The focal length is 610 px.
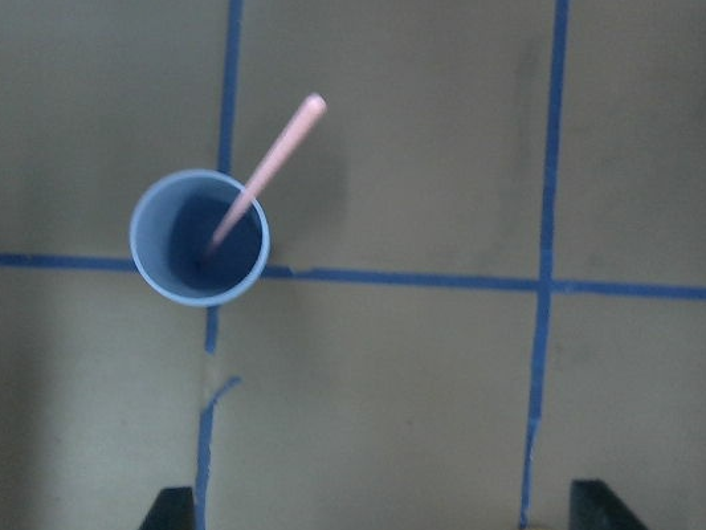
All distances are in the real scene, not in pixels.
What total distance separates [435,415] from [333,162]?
20.4 centimetres

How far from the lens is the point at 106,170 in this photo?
0.453 m

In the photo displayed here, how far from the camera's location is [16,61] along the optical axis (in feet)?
1.479

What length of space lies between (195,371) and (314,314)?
9.9cm

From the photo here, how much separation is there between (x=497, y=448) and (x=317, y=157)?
25.7 cm

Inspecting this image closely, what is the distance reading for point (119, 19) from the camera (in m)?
0.453

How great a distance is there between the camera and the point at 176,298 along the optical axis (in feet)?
1.156

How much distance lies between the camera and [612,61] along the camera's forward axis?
0.463 meters

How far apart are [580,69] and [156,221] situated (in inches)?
12.85

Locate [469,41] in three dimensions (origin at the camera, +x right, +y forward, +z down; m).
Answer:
(0.087, 0.460, -0.166)

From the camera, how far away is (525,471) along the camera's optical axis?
462 mm

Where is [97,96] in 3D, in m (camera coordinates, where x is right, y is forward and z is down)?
(-0.191, 0.453, -0.126)

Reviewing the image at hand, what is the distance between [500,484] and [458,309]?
136mm

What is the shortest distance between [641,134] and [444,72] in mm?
155

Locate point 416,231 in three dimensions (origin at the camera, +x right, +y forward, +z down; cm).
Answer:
(4.7, 45.9, -2.5)

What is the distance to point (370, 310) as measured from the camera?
45.8 cm

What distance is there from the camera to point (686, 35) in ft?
1.524

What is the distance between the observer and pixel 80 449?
45.3 cm
